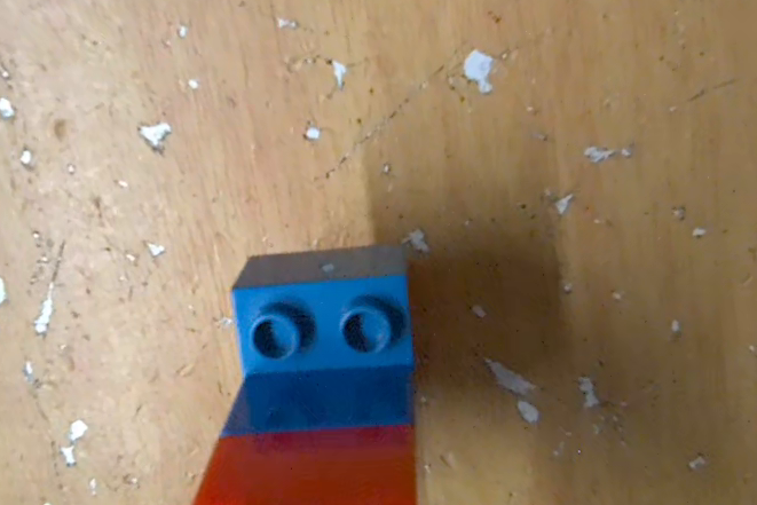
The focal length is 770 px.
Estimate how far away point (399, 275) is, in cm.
13.4
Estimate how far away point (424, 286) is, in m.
0.192
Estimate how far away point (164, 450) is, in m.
0.215
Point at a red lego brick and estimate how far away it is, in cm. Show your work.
Location: (317, 482)
Edge pixels: (198, 491), (415, 477)
Size in the image = sqrt((415 - 198)^2 + (491 - 477)^2) = 217 px
Physical size: about 3.1 cm
Distance from the camera = focal length * physical size / size in the image = 770 * 3.1 / 217 = 11.0 cm
